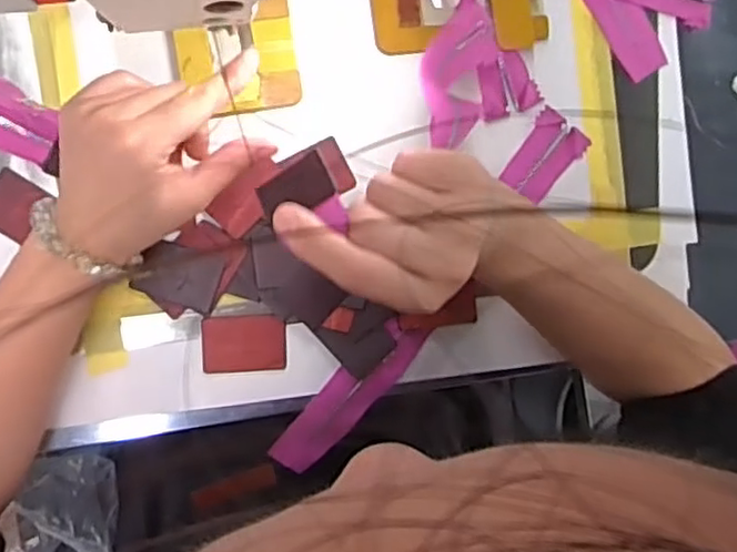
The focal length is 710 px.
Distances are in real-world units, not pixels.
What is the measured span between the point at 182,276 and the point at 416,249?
18.6cm

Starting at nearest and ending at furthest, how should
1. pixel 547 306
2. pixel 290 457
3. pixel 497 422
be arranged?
pixel 547 306 → pixel 290 457 → pixel 497 422

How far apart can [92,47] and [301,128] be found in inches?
5.23

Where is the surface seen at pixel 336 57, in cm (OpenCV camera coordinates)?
(-2.0, -13.8, 44.5)

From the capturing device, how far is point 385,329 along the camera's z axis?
0.450 metres

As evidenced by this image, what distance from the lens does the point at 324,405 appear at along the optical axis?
17.86 inches

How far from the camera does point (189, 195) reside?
36.0cm

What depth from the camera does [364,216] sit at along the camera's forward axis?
306 mm

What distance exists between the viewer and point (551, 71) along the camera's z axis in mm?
473

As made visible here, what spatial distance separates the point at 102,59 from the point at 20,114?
5.9cm

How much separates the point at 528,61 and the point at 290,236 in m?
0.253

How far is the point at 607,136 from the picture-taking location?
47.9cm

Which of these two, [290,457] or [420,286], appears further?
[290,457]

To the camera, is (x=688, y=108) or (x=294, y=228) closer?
(x=294, y=228)

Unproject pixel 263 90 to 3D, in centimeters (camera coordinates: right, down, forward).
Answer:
(-6.4, -11.4, 43.0)

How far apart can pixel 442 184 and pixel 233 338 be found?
0.193m

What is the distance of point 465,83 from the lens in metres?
0.459

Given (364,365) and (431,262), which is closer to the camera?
(431,262)

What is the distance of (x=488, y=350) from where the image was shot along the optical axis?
46.8cm

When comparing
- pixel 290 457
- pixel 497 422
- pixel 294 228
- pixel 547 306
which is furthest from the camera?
pixel 497 422

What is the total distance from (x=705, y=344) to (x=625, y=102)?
0.552 ft

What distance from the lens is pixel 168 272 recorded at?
1.408ft

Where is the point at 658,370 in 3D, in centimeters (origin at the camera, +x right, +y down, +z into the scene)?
(16.7, 5.5, 41.4)
